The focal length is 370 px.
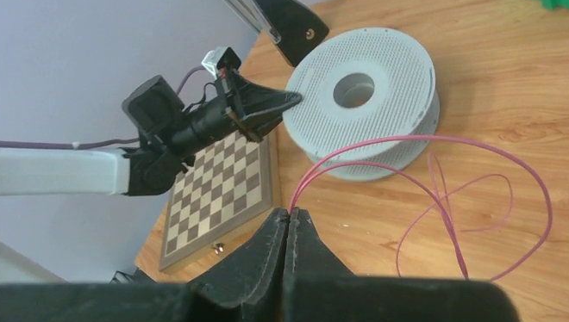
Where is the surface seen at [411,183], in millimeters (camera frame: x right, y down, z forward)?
(160, 29, 455)

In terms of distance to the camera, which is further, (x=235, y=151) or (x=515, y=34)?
(x=235, y=151)

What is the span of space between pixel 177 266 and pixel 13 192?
0.325 meters

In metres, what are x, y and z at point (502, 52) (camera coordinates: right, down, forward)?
(0.279, -0.140, 0.462)

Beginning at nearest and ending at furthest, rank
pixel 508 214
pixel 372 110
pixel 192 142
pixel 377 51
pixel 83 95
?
1. pixel 508 214
2. pixel 372 110
3. pixel 377 51
4. pixel 192 142
5. pixel 83 95

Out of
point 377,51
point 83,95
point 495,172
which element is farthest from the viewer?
point 83,95

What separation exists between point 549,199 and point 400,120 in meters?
0.166

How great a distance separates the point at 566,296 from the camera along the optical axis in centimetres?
29.6

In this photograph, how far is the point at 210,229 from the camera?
65.2 cm

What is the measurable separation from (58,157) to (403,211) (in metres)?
0.418

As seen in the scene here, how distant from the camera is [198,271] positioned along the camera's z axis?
2.147 feet

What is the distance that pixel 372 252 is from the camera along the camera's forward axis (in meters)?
0.444

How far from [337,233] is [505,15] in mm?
371

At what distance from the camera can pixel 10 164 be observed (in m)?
0.421

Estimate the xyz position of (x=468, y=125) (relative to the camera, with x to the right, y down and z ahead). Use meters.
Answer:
(0.226, -0.044, 0.443)

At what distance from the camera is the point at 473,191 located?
397 millimetres

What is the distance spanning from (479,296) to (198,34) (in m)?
0.983

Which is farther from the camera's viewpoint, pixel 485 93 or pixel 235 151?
pixel 235 151

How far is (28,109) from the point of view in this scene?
2.382ft

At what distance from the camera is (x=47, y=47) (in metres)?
0.740

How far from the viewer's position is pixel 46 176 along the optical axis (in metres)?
0.443

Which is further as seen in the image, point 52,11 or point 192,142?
point 52,11

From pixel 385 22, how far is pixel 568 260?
0.486 metres
